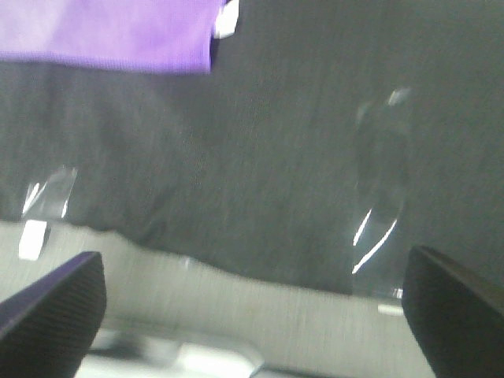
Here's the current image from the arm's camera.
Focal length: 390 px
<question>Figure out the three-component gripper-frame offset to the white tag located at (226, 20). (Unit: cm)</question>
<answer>Left: 1.9 cm, up: 7.6 cm, forward: 33.3 cm.</answer>
